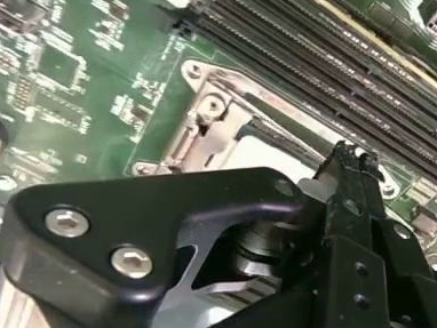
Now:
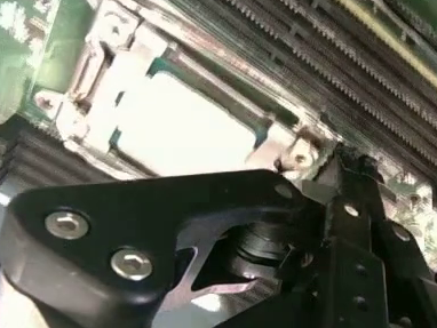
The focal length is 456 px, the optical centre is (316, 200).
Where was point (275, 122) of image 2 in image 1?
hidden
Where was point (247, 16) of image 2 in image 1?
[315, 84]
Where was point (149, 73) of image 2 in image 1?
[236, 138]
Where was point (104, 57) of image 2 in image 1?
[199, 129]
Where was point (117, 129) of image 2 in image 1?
hidden
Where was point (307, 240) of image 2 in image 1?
moved
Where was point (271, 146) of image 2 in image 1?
hidden
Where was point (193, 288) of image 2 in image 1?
on the gripper
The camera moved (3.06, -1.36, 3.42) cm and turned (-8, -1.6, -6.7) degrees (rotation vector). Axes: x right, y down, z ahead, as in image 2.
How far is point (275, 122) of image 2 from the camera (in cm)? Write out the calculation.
In image 1: hidden, so can't triangulate
Depth: about 15.0 cm
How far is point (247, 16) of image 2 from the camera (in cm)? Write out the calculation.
In image 1: (315, 84)
Lens distortion: small
With the camera's turn undone = (315, 84) rotated by (8, 1.6, 6.7) degrees = (346, 15)
Disparity in x = 346 - 247 = 99 px
Pixels from centre = 346 - 316 = 30 px
Depth = (focal length * move right - pixels from centre * move ahead) / disparity = (456 * 3.06 - 30 * 3.42) / 99 = (1395.36 - 102.6) / 99 = 1292.76 / 99 = 13.1 cm
